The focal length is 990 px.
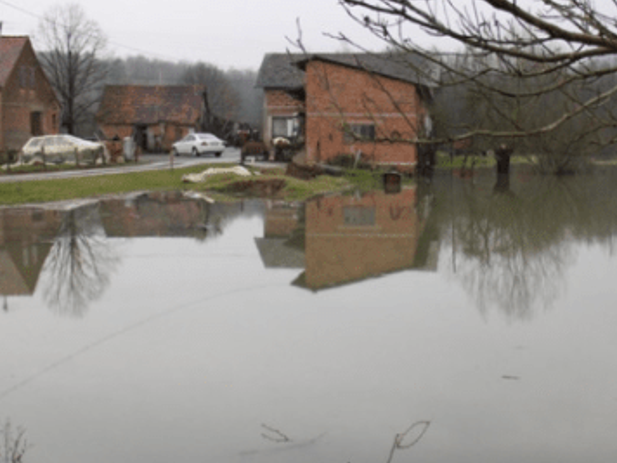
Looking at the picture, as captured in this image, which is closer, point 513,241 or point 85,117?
point 513,241

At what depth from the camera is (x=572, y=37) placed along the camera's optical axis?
486 cm

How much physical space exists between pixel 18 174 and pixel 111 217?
13.2 meters

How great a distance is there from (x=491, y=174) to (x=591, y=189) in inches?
502

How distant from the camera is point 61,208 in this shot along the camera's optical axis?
24.6m

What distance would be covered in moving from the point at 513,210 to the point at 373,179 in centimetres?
1333

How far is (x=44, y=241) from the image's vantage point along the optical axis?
57.5 feet

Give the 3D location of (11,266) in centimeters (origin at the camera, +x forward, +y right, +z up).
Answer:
(1444, -429, -50)

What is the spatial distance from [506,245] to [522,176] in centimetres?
2982

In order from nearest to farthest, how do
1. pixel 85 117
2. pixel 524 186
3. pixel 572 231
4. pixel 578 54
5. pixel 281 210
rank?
pixel 578 54
pixel 572 231
pixel 281 210
pixel 524 186
pixel 85 117

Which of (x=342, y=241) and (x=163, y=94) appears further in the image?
(x=163, y=94)

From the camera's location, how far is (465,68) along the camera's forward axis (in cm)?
599

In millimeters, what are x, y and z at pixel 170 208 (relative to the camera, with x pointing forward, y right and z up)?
(25430, -3516, 574)

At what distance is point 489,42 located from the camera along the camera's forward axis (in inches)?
199

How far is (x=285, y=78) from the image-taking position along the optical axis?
6055 cm

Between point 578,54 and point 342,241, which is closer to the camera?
point 578,54

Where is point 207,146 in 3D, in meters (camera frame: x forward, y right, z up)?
(57.53, -5.85, 4.91)

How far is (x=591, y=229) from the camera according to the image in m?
20.5

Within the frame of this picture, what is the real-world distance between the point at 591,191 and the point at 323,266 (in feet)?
70.1

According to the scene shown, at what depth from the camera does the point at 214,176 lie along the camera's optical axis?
3467cm

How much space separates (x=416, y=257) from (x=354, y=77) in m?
26.6

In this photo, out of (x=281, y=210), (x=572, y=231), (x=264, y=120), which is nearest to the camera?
(x=572, y=231)

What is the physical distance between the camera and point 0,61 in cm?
4861
